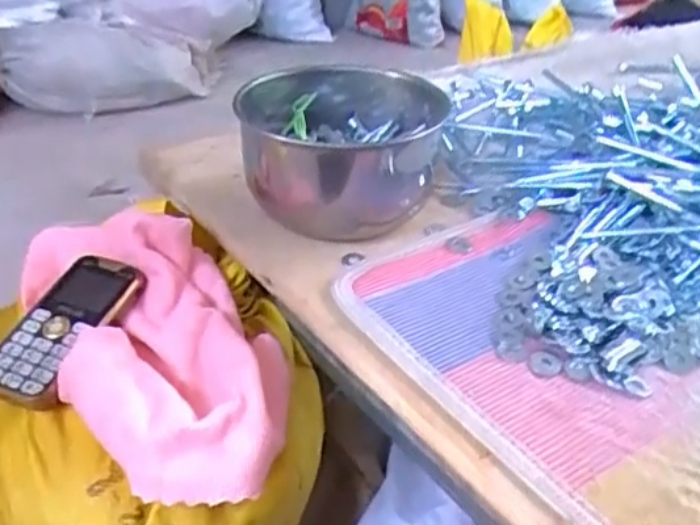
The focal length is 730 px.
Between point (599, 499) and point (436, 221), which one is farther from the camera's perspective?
point (436, 221)

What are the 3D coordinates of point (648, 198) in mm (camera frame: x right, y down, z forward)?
(242, -52, 593)

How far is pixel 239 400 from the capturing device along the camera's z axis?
1.556 ft

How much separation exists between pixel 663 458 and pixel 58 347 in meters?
0.385

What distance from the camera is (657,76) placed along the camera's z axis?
962 millimetres

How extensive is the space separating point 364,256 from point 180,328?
149mm

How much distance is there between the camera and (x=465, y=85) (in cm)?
90.8

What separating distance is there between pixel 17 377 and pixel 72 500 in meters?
0.093

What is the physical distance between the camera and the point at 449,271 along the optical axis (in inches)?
21.28

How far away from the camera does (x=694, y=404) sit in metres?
0.428

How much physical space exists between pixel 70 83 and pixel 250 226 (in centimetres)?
177.3

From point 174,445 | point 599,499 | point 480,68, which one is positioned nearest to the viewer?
point 599,499

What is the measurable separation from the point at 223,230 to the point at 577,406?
0.991 ft

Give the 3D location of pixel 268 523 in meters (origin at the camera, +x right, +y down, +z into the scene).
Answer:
(-0.055, 0.176, 0.494)

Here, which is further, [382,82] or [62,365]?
[382,82]

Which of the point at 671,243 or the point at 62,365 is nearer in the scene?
the point at 62,365

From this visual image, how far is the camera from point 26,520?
18.28 inches

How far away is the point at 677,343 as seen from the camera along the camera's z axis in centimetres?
46.9

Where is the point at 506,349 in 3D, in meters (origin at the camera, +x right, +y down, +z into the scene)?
(0.099, 0.055, 0.462)

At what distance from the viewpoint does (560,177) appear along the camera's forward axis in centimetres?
63.5

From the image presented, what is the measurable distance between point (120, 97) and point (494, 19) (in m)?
1.060

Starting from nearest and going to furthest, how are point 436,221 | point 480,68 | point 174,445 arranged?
point 174,445 < point 436,221 < point 480,68

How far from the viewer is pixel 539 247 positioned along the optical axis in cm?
57.1
